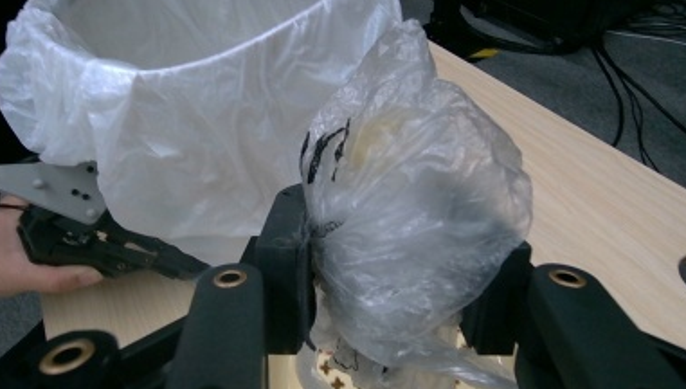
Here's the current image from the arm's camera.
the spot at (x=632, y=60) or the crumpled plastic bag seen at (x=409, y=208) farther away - The spot at (x=632, y=60)
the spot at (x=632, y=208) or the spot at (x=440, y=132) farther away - The spot at (x=632, y=208)
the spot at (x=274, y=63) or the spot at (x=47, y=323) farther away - The spot at (x=47, y=323)
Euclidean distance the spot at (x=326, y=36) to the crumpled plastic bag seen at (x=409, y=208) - 16.7 cm
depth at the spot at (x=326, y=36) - 21.5 cm
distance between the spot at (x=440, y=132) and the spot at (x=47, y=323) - 42.5 cm
